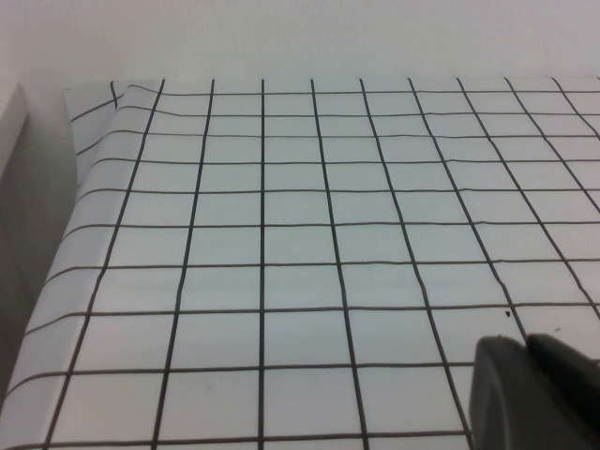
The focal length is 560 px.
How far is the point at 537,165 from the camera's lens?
454mm

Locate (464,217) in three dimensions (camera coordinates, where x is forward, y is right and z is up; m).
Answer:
(0.401, 0.119, 0.010)

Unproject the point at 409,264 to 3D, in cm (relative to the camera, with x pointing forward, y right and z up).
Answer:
(36.3, 7.3, -2.1)

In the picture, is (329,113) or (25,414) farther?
(329,113)

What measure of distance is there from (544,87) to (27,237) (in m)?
0.580

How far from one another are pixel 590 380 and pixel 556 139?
44.6 cm

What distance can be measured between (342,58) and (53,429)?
40.5 cm

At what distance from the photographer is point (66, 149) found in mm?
590

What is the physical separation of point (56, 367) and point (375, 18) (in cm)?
39.4

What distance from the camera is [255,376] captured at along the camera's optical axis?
0.964 ft

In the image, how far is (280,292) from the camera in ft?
1.116

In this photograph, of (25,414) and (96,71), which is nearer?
(25,414)

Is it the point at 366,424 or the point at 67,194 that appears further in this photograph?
the point at 67,194

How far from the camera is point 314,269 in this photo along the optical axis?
14.05 inches

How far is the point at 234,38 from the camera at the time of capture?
1.712 feet

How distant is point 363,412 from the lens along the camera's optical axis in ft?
0.923

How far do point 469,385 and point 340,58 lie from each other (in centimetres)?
34.8

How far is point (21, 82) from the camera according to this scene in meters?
0.543

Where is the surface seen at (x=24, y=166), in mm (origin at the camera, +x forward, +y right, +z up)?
(600, -285, 70)

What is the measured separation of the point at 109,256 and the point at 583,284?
29.5 centimetres

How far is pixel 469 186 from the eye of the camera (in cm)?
43.1
